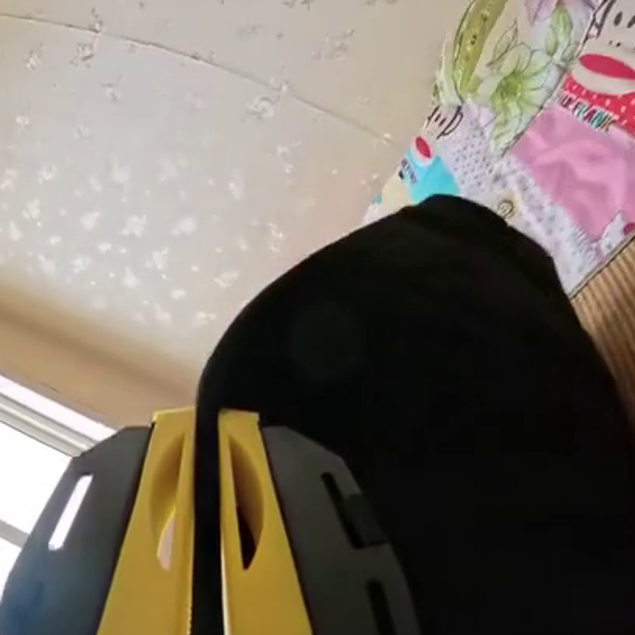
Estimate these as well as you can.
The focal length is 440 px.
quick check: the spot at [97, 365] or the spot at [7, 135] closer to cam?
The spot at [7, 135].
How far away does the spot at [190, 102] sit from the point where this was shot?
1.24 metres.
Does the spot at [35, 213] appear closer to the camera than the spot at [72, 297] in this picture? (yes/no)
Yes.
Give the depth of the spot at [215, 260] relative to the camera.
1.59 metres.
